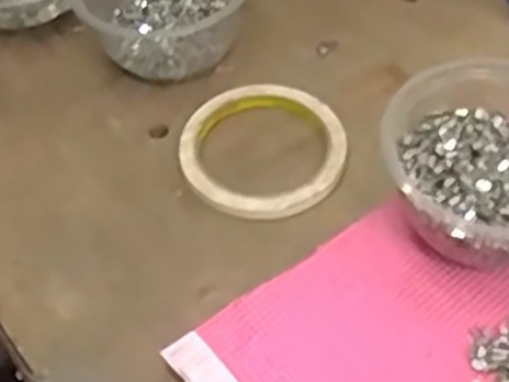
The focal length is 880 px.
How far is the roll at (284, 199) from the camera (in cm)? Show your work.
Endpoints: (177, 151), (348, 151)
Real span ≈ 10.2 cm
Span in pixels = 348 − 177 = 171 px
Distance = focal length × real span / span in pixels = 880 × 10.2 / 171 = 52.5 cm
